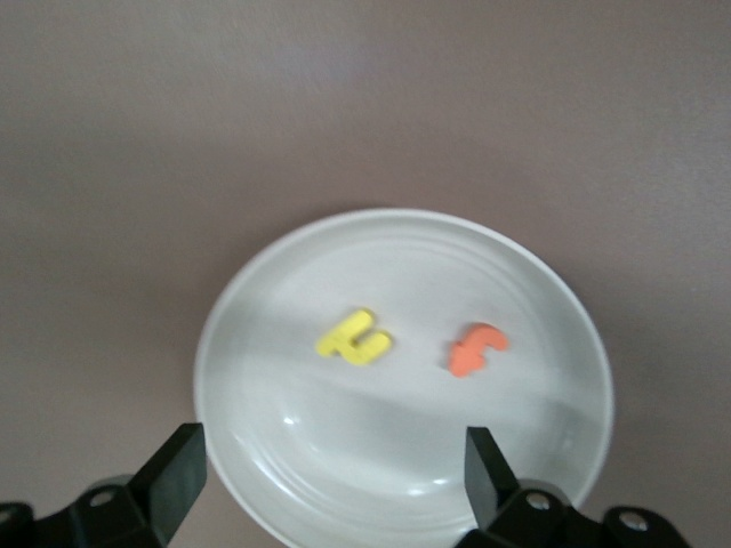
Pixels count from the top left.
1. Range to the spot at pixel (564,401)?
21.2 cm
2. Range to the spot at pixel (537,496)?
10.5 cm
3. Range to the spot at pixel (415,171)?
20.7 cm
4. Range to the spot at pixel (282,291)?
21.7 cm
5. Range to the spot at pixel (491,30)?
19.0 cm
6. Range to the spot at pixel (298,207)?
21.8 cm
